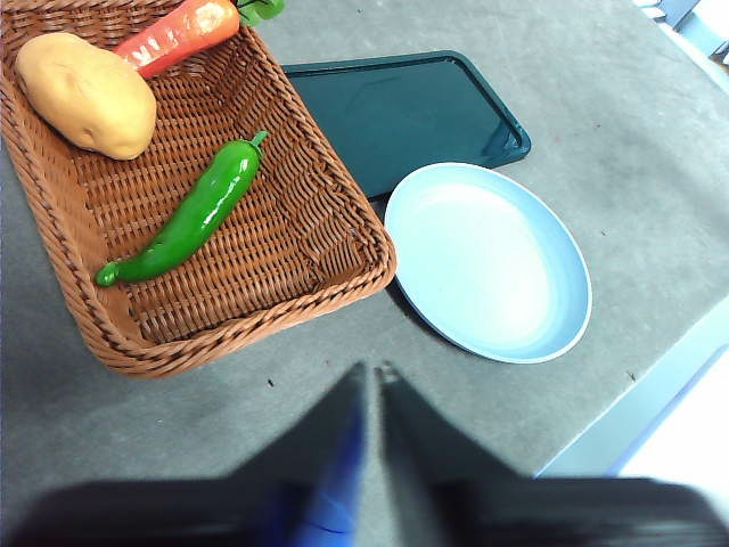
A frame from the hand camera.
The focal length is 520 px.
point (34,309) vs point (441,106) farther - Point (441,106).
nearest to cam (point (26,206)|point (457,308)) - Point (26,206).
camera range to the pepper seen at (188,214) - 13.5 in.
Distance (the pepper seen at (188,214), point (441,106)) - 12.6 in.
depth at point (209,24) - 15.9 in.
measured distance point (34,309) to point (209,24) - 9.6 in.
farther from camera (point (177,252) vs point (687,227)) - Point (687,227).
